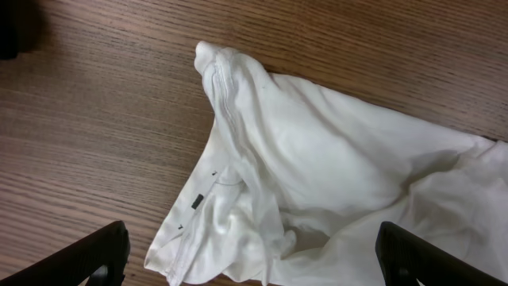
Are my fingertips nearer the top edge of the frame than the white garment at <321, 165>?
no
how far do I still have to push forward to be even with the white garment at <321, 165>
approx. 0.083m
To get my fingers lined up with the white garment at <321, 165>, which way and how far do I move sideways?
0.047m right
